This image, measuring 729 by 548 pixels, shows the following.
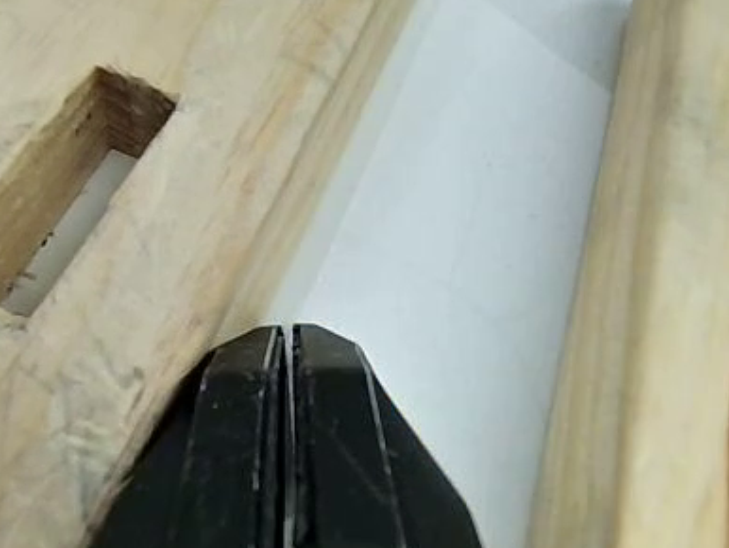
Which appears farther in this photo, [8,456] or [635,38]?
[635,38]

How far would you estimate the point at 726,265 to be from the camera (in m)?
0.106

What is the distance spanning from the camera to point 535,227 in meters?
0.124

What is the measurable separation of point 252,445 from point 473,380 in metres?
0.052

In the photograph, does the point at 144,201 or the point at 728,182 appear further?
the point at 728,182

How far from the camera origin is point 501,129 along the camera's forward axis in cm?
13.3

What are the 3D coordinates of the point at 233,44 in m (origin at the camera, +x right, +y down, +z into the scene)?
(-0.022, -0.038, 0.096)

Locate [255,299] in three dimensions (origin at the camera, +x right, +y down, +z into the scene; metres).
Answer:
(-0.018, 0.004, 0.092)

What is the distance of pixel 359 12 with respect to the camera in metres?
0.107

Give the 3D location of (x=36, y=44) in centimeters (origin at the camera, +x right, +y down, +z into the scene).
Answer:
(-5.1, -3.6, 8.6)

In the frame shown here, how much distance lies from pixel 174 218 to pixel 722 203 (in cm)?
9.5

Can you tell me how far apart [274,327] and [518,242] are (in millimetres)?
56

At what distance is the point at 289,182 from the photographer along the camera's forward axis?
92 millimetres

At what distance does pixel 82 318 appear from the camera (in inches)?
2.79

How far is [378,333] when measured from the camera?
10.6 centimetres

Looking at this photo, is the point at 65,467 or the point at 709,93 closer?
the point at 65,467

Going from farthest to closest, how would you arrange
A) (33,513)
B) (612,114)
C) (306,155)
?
(612,114)
(306,155)
(33,513)

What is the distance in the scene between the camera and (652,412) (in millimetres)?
90

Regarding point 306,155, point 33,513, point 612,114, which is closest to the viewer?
point 33,513

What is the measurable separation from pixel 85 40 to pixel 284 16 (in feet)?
0.109

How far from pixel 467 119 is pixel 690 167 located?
43 millimetres

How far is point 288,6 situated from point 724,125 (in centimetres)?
8.4

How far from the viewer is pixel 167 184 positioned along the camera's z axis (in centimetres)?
8.1
